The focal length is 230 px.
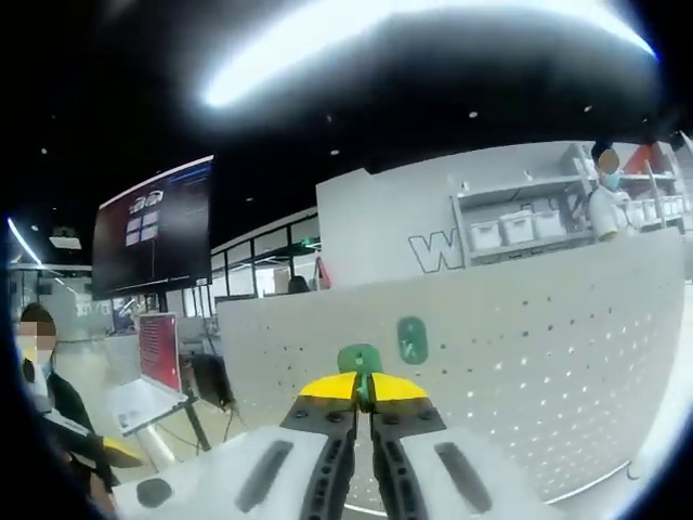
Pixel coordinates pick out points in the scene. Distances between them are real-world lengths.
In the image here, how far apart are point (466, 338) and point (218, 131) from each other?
8.409 ft

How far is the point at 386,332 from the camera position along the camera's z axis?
206mm

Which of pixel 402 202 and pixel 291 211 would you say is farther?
pixel 291 211

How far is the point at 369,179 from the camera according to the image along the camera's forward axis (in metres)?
2.88

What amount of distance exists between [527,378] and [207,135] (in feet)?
8.88

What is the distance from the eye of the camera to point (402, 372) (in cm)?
19.8

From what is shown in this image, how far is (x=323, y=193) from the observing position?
3.09 m

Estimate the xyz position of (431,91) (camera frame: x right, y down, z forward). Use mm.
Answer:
(658, -1629, 1598)

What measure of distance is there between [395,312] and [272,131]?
244.1cm

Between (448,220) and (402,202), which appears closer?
(448,220)

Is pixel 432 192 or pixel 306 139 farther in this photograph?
pixel 432 192

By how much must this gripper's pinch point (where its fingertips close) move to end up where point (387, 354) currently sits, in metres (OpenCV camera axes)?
(0.014, 0.028, 0.077)

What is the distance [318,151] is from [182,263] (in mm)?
2400

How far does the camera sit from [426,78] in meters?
1.44

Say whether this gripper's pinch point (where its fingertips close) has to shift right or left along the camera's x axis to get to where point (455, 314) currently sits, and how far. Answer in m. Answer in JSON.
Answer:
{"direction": "right", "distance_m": 0.069}

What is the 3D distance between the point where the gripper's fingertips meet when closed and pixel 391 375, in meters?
0.09

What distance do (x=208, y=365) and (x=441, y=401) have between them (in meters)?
2.67

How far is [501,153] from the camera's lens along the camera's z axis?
224.7 cm

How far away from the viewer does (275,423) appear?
0.27 meters

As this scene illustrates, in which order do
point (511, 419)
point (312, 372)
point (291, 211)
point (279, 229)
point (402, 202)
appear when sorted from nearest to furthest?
point (511, 419) < point (312, 372) < point (402, 202) < point (291, 211) < point (279, 229)

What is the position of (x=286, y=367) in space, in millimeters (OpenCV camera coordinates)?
(-92, 126, 256)

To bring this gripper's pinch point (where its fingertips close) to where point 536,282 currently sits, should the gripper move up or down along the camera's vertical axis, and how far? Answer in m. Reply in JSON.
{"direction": "up", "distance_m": 0.042}

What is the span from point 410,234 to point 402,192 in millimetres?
568

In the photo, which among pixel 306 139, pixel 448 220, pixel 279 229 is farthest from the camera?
pixel 279 229

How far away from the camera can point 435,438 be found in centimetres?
5.1

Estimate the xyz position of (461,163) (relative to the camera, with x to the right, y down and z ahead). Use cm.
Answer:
(127.3, -130.5, 248.0)

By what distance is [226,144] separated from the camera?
1910 millimetres
